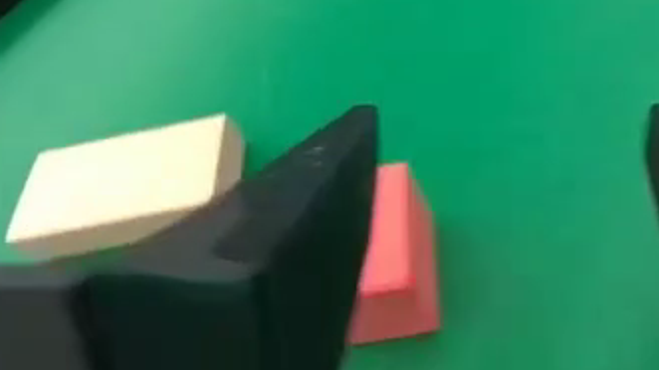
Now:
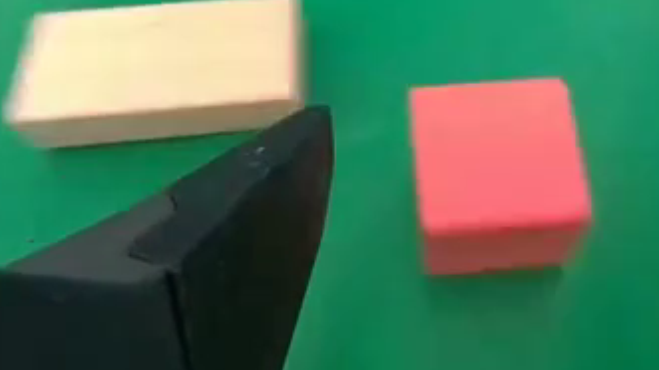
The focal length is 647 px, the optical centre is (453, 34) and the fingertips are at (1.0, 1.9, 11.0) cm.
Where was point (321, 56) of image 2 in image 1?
[263, 161]
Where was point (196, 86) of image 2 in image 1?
[148, 198]
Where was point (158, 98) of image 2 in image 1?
[119, 210]
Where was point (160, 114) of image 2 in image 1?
[122, 223]
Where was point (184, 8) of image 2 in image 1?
[144, 134]
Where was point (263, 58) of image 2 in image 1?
[200, 169]
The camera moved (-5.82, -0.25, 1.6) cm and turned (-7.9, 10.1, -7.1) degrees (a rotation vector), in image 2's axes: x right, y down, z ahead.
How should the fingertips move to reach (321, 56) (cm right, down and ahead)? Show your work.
In image 1: (263, 161)
Lens distortion: small
Corrected for the turn = (263, 161) rotated by (7.9, -10.1, 7.1) degrees = (125, 43)
Disparity in x = 125 - 321 = -196 px
Pixels from centre = 125 - 453 = -328 px
Depth = (focal length * move right - pixels from centre * move ahead) / disparity = (647 * (-5.82) - (-328) * 1.6) / (-196) = (-3765.54 - (-524.8)) / (-196) = -3240.74 / (-196) = 16.5 cm
Right of the camera = (x - centre x) * depth / focal length = (321 - 453) * 16.5 / 647 = -3.4 cm
Down from the camera = (y - centre y) * depth / focal length = (56 - 34) * 16.5 / 647 = 0.6 cm
Offset = (right, down, depth) - fingertips = (-3.4, 0.6, 16.5) - (1.0, 1.9, 11.0) = (-4.4, -1.3, 5.5) cm
If I closed now, would that point be between the fingertips? no
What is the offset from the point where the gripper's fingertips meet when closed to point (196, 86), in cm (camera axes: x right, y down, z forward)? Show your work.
In image 1: (148, 198)
Lens distortion: small
Corrected for the turn = (148, 198) rotated by (7.9, -10.1, 7.1) degrees = (-11, 69)
Disparity in x = -11 - 196 = -207 px
Pixels from centre = -11 - 453 = -464 px
Depth = (focal length * move right - pixels from centre * move ahead) / disparity = (647 * (-5.82) - (-464) * 1.6) / (-207) = (-3765.54 - (-742.4)) / (-207) = -3023.14 / (-207) = 14.6 cm
Right of the camera = (x - centre x) * depth / focal length = (196 - 453) * 14.6 / 647 = -5.8 cm
Down from the camera = (y - centre y) * depth / focal length = (86 - 34) * 14.6 / 647 = 1.2 cm
Offset = (right, down, depth) - fingertips = (-5.8, 1.2, 14.6) - (1.0, 1.9, 11.0) = (-6.8, -0.7, 3.6) cm
If I closed now, would that point be between the fingertips? no
